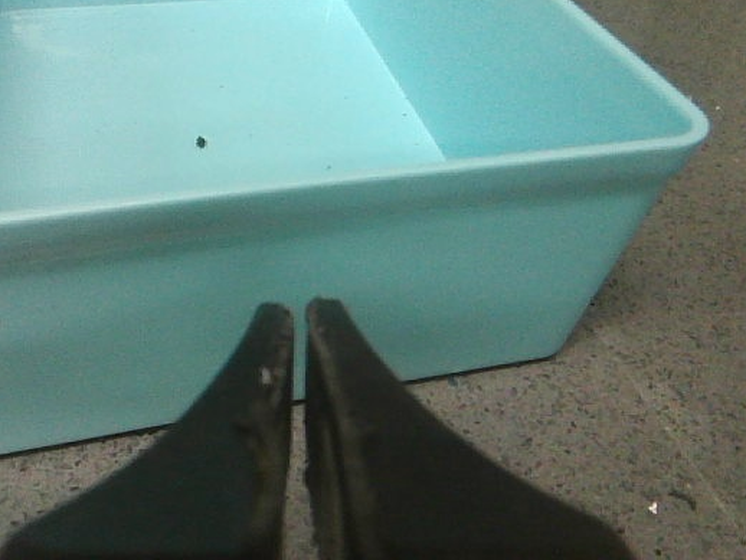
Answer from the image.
Relative to the gripper, how far over to the left or right is the box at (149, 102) (cm)?

7.1 centimetres to the left.

How deep is the box relative to the fingertips, in the gripper's pointing direction (cm)?

25.1 centimetres.

